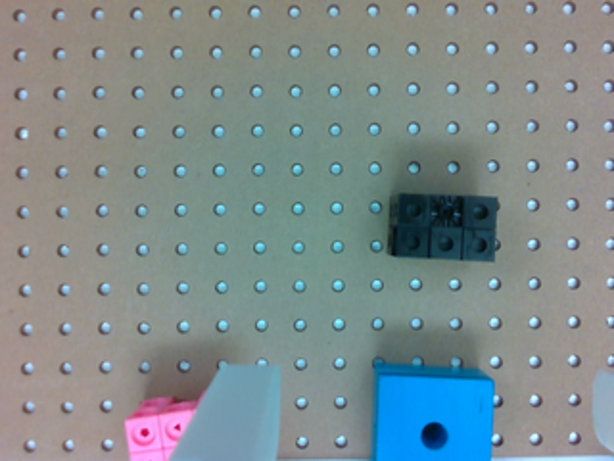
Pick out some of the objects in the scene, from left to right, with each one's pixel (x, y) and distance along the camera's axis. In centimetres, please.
- pink block: [142, 429], 34.7 cm
- pink block: [156, 402], 37.3 cm
- pink block: [173, 419], 34.7 cm
- black block: [411, 241], 34.8 cm
- black block: [413, 210], 34.8 cm
- blue cube: [421, 413], 35.4 cm
- black block: [446, 242], 34.7 cm
- black block: [446, 210], 34.8 cm
- black block: [478, 244], 34.8 cm
- black block: [478, 212], 35.0 cm

